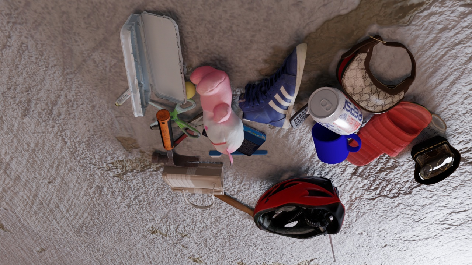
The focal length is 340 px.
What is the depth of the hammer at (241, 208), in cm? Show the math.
Edge pixels: (214, 194), (262, 229)
Physical size across the view ≈ 20.5 cm
Size in the image = sqrt((262 - 214)^2 + (229 - 194)^2) = 59 px
Distance from the camera = focal length * physical size / size in the image = 340 * 20.5 / 59 = 118.1 cm
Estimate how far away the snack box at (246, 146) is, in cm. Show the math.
Edge pixels: (208, 152), (267, 151)
Physical size across the view ≈ 15.3 cm
Size in the image = sqrt((267 - 208)^2 + (152 - 151)^2) = 59 px
Distance from the camera = focal length * physical size / size in the image = 340 * 15.3 / 59 = 88.2 cm
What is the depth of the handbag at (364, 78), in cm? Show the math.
Edge pixels: (347, 96), (408, 49)
Physical size across the view ≈ 15.6 cm
Size in the image = sqrt((408 - 347)^2 + (96 - 49)^2) = 77 px
Distance from the camera = focal length * physical size / size in the image = 340 * 15.6 / 77 = 68.9 cm
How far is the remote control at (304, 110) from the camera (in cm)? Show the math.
Edge pixels: (331, 85), (291, 125)
Physical size across the view ≈ 12.4 cm
Size in the image = sqrt((331 - 291)^2 + (125 - 85)^2) = 57 px
Distance from the camera = focal length * physical size / size in the image = 340 * 12.4 / 57 = 74.0 cm
